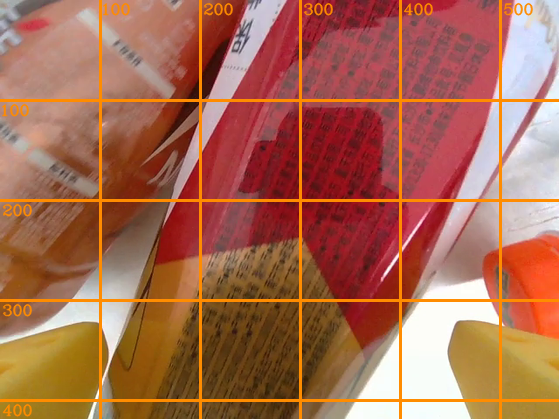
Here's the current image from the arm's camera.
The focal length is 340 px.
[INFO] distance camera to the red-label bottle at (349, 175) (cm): 6.2
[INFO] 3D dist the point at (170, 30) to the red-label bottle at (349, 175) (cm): 5.8
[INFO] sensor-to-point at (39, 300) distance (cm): 9.1
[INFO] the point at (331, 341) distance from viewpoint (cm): 6.5
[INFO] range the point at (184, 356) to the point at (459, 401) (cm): 12.1
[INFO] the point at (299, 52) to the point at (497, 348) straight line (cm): 7.6
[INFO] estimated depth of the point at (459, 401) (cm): 13.4
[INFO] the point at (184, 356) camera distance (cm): 6.8
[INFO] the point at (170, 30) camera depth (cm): 8.3
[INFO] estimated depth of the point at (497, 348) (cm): 7.5
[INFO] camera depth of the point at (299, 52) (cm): 6.1
